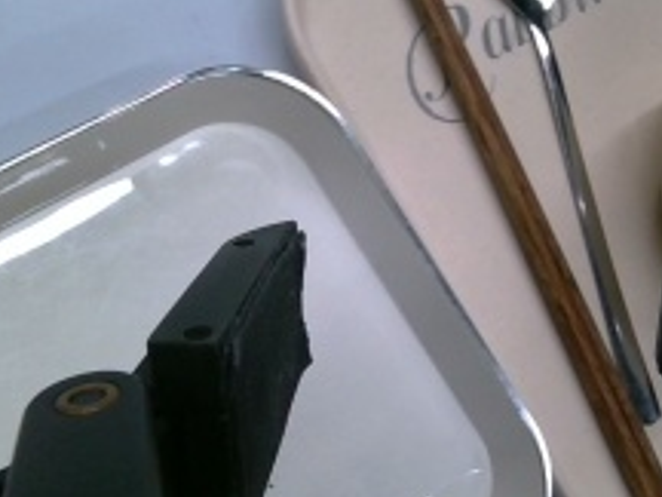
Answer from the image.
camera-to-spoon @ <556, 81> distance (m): 0.205
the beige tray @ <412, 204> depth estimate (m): 0.187
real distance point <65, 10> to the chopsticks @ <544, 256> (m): 0.142
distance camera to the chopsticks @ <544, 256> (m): 0.193
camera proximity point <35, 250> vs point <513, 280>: point <35, 250>
